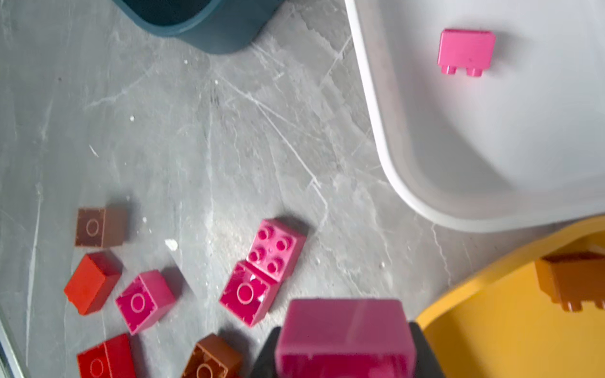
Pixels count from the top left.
The distance from the camera to pixel [138, 218] is 0.308 m.
In this image, the depth of pixel [338, 74] is roughly 0.250 m.
The Euclidean distance from pixel [520, 285] to pixel [169, 287] measures 0.268 m.
From the viewpoint of this photo, pixel [466, 70] is 0.197 m away.
The straight-line distance between pixel [365, 133] and pixel [338, 74] is 0.050 m.
In this image, the depth of pixel [520, 285] is roughly 0.198 m.
Of pixel [169, 287] and pixel [365, 133], the shallower in depth is pixel [365, 133].
Judging by eye, pixel [476, 265] is 0.211 m from the camera.
